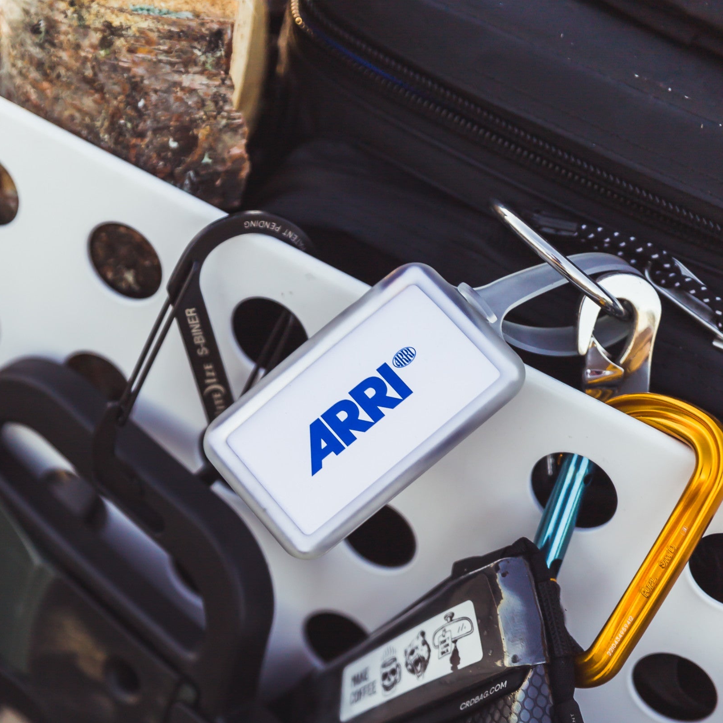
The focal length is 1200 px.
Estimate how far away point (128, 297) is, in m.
0.414
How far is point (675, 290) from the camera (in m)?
0.347
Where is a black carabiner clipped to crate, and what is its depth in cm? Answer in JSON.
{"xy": [194, 342], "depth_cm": 38.1}
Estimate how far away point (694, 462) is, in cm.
32.7
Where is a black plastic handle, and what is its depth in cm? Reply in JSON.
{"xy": [92, 556], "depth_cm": 43.0}
